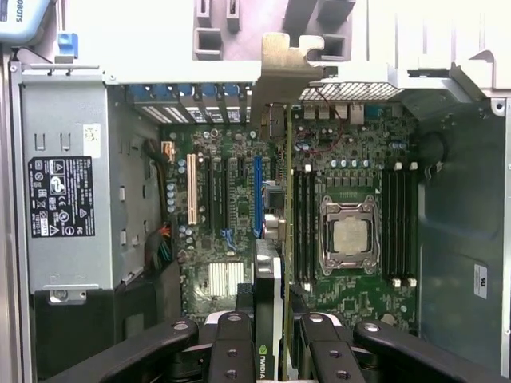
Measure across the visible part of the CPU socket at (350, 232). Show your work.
Actual span: about 8.3 cm
Edge pixels: (350, 203), (350, 267)
Apparent span = 267 - 203 = 64 px
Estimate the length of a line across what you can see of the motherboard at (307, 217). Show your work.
Actual span: about 31.6 cm
Edge pixels: (168, 217), (416, 217)
Apparent span = 416 - 168 = 248 px
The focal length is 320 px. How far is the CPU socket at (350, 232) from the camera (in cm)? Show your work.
Distance = focal length * actual span / apparent span = 320 * 8.3 / 64 = 41.5 cm
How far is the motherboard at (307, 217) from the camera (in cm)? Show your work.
Distance = focal length * actual span / apparent span = 320 * 31.6 / 248 = 40.8 cm
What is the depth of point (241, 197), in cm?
39.8
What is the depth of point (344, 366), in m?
0.08
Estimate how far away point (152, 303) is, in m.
0.29
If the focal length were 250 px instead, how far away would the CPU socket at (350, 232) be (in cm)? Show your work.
Distance = focal length * actual span / apparent span = 250 * 8.3 / 64 = 32.4 cm
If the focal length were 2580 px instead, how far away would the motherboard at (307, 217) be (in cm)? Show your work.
Distance = focal length * actual span / apparent span = 2580 * 31.6 / 248 = 328.7 cm
